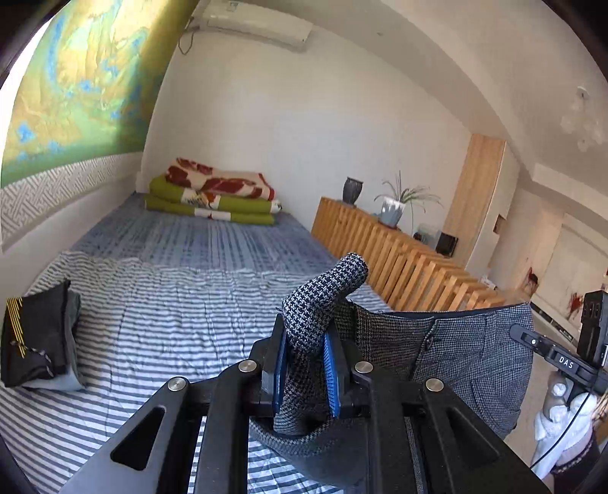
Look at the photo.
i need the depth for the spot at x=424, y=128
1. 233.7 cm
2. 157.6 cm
1. 233.7 cm
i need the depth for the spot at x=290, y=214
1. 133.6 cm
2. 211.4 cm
2. 211.4 cm
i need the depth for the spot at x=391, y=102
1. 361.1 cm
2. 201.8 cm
2. 201.8 cm
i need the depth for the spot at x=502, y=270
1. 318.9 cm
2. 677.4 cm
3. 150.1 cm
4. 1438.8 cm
1. 318.9 cm
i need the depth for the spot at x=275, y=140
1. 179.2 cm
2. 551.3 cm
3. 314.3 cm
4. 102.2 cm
1. 179.2 cm
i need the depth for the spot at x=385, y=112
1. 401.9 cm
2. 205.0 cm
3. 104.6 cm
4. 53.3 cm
2. 205.0 cm
